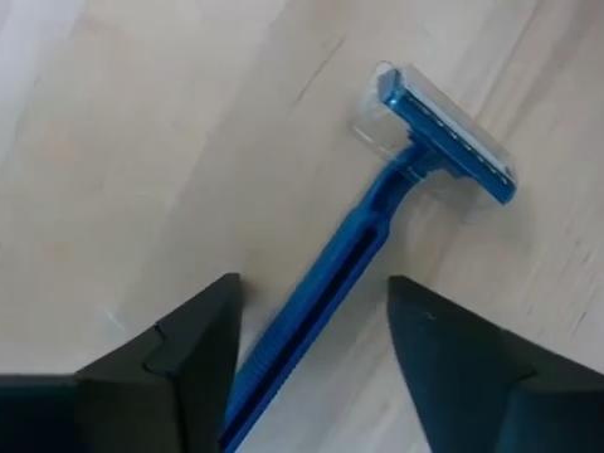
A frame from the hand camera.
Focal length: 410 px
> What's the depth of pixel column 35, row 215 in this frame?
9.6 centimeters
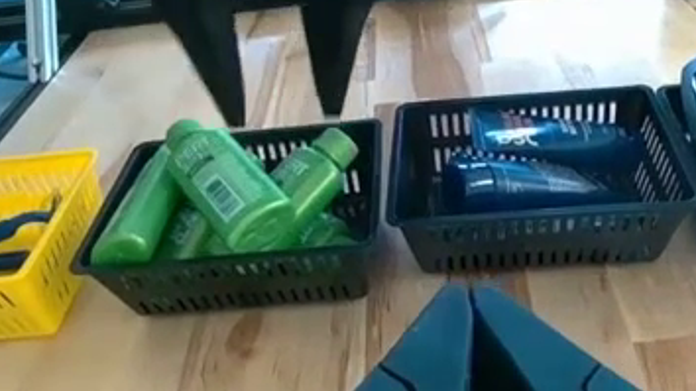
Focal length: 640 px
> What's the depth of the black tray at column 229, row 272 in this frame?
32.4 centimeters
